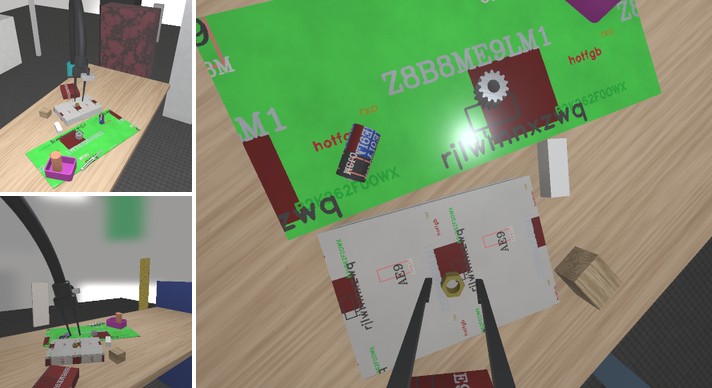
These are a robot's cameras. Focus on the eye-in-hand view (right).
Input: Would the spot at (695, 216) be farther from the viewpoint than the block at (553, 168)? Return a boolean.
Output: true
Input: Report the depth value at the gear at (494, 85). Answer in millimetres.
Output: Maybe 221 millimetres.
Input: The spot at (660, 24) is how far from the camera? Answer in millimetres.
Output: Close to 268 millimetres.
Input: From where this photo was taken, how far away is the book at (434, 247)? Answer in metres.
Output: 0.194 metres, roughly.
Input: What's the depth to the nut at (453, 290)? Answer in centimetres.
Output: The nut at (453, 290) sits about 19.3 centimetres away.
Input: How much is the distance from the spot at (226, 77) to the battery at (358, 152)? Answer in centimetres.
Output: Just about 14.4 centimetres.
